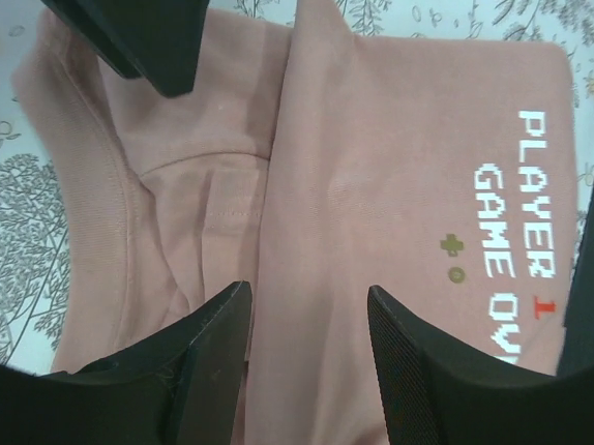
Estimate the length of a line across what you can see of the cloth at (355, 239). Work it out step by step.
Physical span ≈ 22.8 cm
Opposite edges: (71, 250), (575, 231)
Apparent span = √((575 − 71)² + (250 − 231)²) = 504 px
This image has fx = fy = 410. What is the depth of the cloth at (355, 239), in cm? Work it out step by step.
Depth = focal length × physical span ÷ apparent span = 410 × 22.8 ÷ 504 = 18.5 cm
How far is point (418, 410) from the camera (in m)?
0.078
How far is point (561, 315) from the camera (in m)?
0.188
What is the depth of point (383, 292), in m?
0.135
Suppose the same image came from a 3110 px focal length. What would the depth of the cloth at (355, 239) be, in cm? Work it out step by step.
Depth = focal length × physical span ÷ apparent span = 3110 × 22.8 ÷ 504 = 140.7 cm
